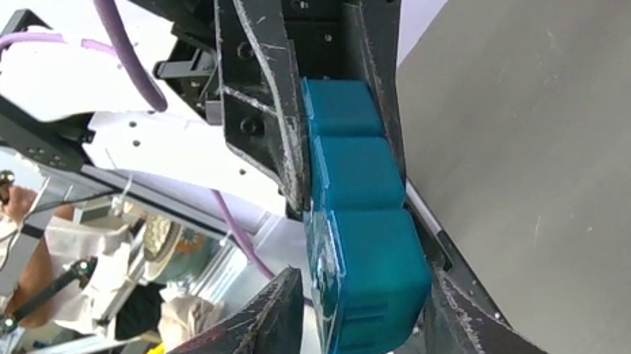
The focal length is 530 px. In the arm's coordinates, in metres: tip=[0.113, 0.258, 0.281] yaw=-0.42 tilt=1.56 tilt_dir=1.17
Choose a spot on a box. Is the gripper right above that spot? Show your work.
Box: at (358, 236)
Where the gripper would land: (363, 277)
Error right in the image ≈ 0.016 m
Error up in the image ≈ -0.002 m
Image right, in the arm's axes = (cos(yaw), sin(yaw)) = (cos(-0.42), sin(-0.42)) = (0.913, -0.408)
Image up, in the arm's axes = (-sin(yaw), cos(yaw)) = (0.408, 0.913)
Move = error right × image right + error up × image up = 0.016 × (0.913, -0.408) + (-0.002) × (0.408, 0.913) = (0.014, -0.008) m
Goal = tip + move = (0.113, 0.258) + (0.014, -0.008) = (0.127, 0.250) m
Length of the move = √(0.014² + (-0.008)²) = 0.016 m
Lined up (within 0.02 m)? 0.016 < 0.02, so yes
